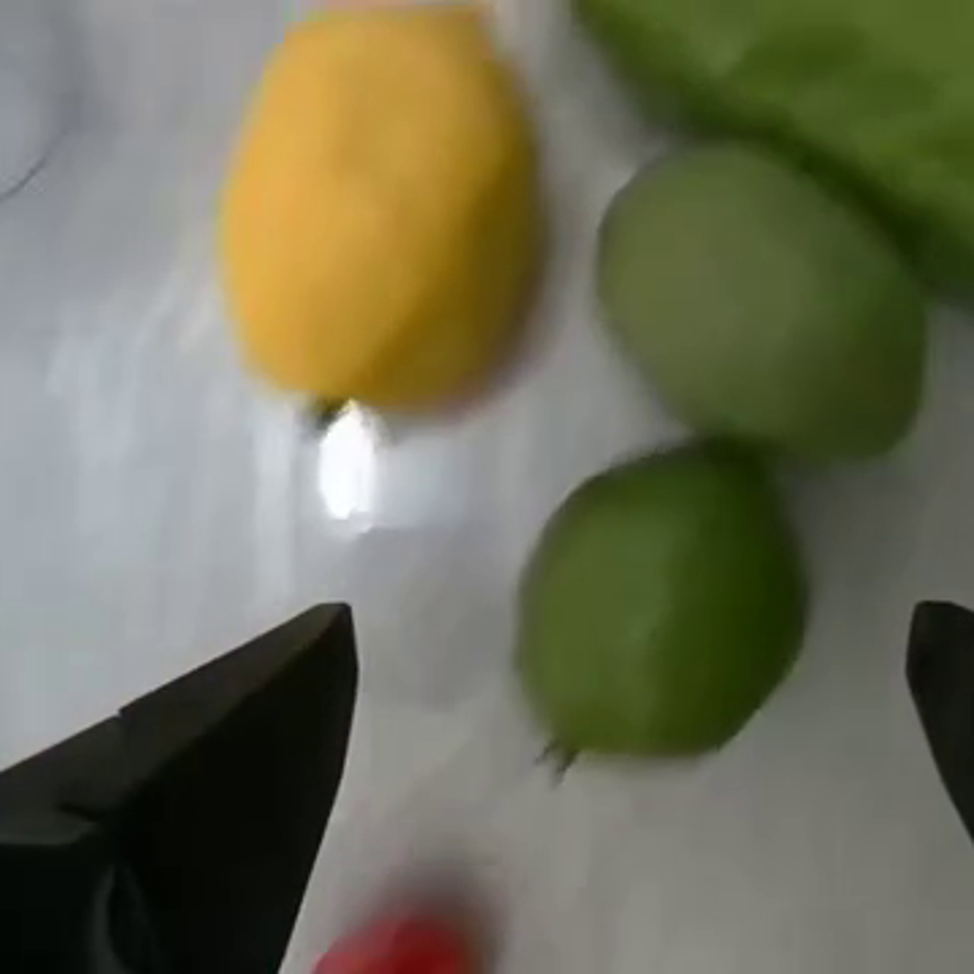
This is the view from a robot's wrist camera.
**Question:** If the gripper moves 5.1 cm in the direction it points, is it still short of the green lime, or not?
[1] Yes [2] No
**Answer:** [2]

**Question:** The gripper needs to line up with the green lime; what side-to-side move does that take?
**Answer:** Right by 0.7 cm.

